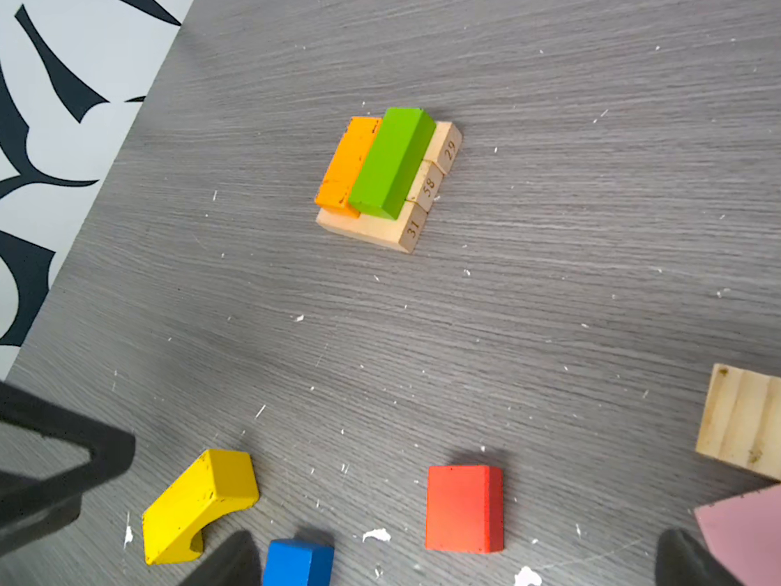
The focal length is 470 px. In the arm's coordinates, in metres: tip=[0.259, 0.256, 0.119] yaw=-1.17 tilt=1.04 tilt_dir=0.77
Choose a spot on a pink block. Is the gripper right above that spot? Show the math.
Pink block: pixel (772, 550)
Going straight down, the gripper lands at: (600, 538)
Offset right in the picture: about 0.055 m
Offset up in the picture: about -0.003 m
Picture right, in the arm's axes = (cos(yaw), sin(yaw)) = (cos(-1.17), sin(-1.17)) = (0.390, -0.921)
Picture up, in the arm's axes = (-sin(yaw), cos(yaw)) = (0.921, 0.390)
Move = offset right * picture right + offset up * picture up = 0.055 * (0.390, -0.921) + (-0.003) * (0.921, 0.390) = (0.019, -0.052) m
Target = tip + move = (0.259, 0.256) + (0.019, -0.052) = (0.278, 0.204) m
Distance to move = sqrt(0.019^2 + (-0.052)^2) = 0.055 m
Lined up (within 0.02 m)? 0.055 >= 0.02, so no
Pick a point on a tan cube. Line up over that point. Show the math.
Tan cube: pixel (755, 424)
Going straight down, the gripper lands at: (600, 538)
Offset right in the picture: about 0.059 m
Offset up in the picture: about 0.031 m
Picture right, in the arm's axes = (cos(yaw), sin(yaw)) = (cos(-1.17), sin(-1.17)) = (0.390, -0.921)
Picture up, in the arm's axes = (-sin(yaw), cos(yaw)) = (0.921, 0.390)
Move = offset right * picture right + offset up * picture up = 0.059 * (0.390, -0.921) + 0.031 * (0.921, 0.390) = (0.052, -0.042) m
Target = tip + move = (0.259, 0.256) + (0.052, -0.042) = (0.311, 0.214) m
Distance to move = sqrt(0.052^2 + (-0.042)^2) = 0.067 m
Lined up already (within 0.02 m)? 0.067 >= 0.02, so no
